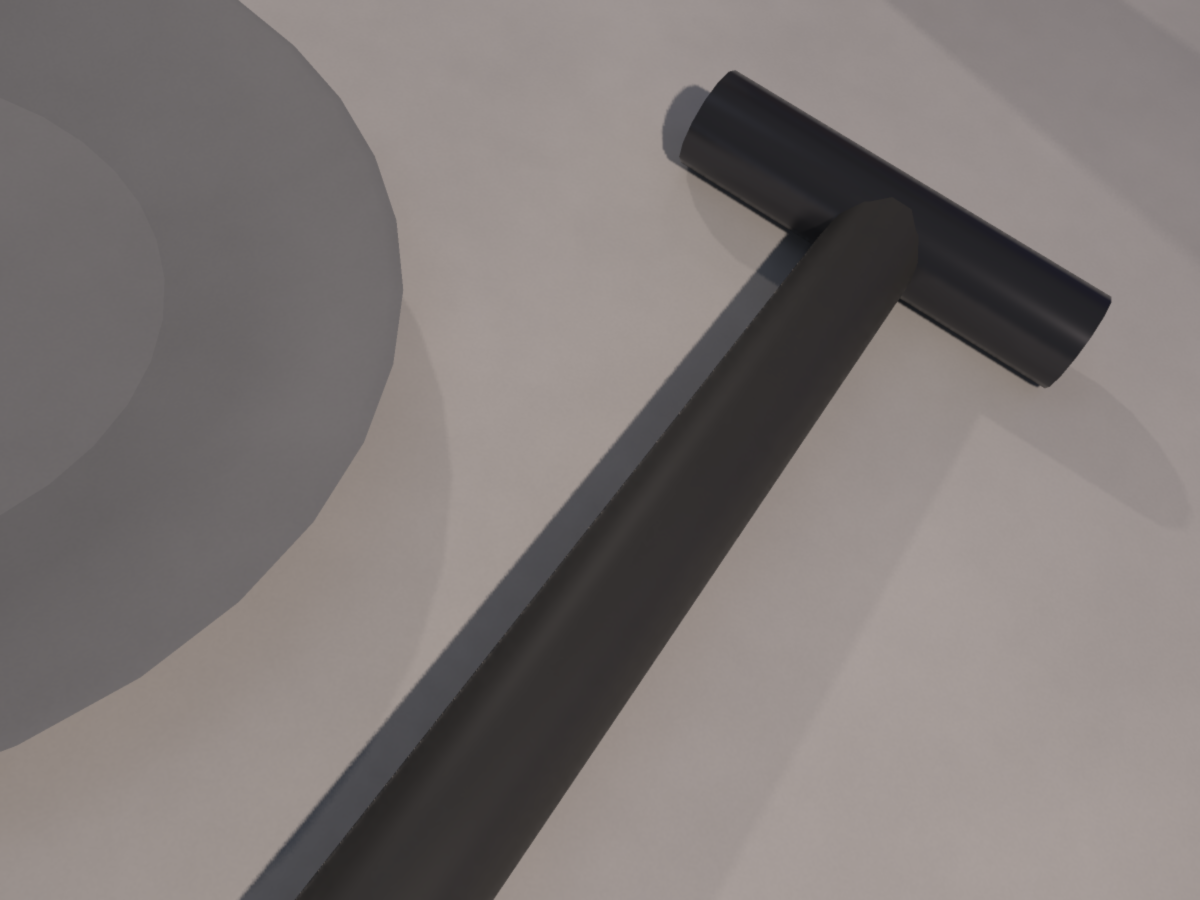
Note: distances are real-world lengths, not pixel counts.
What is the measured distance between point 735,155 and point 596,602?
0.139 meters

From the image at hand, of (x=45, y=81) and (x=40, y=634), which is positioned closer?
(x=40, y=634)

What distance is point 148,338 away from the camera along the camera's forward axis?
24.3cm

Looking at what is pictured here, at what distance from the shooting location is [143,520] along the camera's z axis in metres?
0.212

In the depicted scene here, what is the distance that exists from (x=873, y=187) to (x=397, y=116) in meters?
0.121

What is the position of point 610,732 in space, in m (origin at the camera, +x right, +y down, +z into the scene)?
(0.002, 0.053, 0.223)

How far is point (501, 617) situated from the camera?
0.231m

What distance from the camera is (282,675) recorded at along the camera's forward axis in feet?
0.703

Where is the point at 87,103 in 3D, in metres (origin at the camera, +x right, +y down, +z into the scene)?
(-0.117, -0.079, 0.271)

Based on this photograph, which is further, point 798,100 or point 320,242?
point 798,100

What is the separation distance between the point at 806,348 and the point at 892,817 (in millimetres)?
97

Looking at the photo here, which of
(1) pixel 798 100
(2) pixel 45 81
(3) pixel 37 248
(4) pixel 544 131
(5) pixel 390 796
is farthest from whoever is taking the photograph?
(1) pixel 798 100

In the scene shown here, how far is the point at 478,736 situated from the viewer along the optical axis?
0.625 ft

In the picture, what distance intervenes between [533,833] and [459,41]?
0.722ft

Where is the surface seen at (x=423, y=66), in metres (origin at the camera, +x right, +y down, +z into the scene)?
(-0.047, -0.102, 0.315)

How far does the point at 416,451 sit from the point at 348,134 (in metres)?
0.076

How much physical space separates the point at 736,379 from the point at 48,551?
0.135m

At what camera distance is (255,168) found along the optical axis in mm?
264

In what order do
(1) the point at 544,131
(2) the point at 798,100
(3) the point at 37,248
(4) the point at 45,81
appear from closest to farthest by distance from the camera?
(3) the point at 37,248
(4) the point at 45,81
(1) the point at 544,131
(2) the point at 798,100

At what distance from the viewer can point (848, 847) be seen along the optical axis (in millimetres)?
221

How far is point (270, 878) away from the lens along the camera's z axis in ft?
0.640

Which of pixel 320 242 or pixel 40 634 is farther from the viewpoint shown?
pixel 320 242

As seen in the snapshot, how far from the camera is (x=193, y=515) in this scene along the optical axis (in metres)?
0.212
